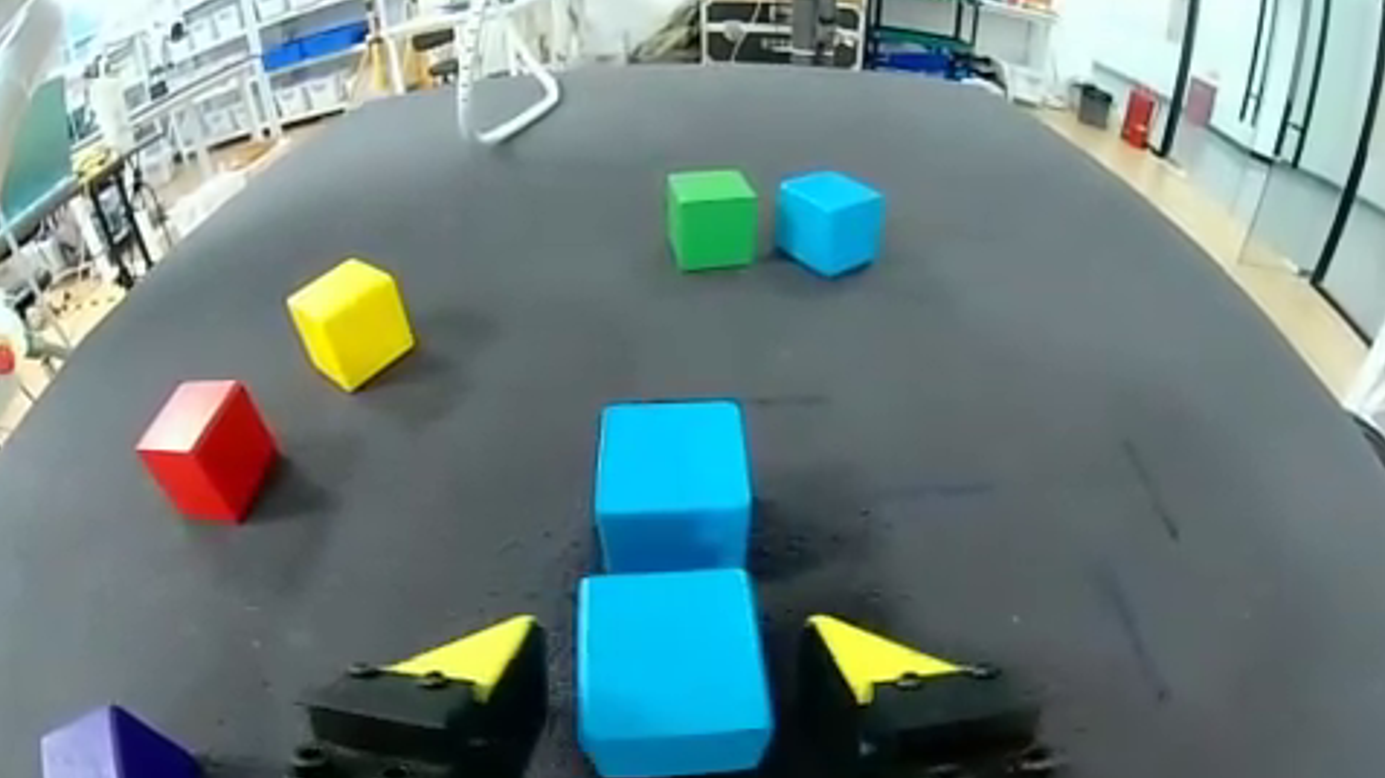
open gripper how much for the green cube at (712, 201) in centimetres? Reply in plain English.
Best guess: 3.3 centimetres.

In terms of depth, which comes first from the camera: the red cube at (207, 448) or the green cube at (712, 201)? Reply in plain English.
The red cube sits closer.

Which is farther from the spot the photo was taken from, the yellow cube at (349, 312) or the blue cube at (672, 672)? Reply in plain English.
The yellow cube is more distant.

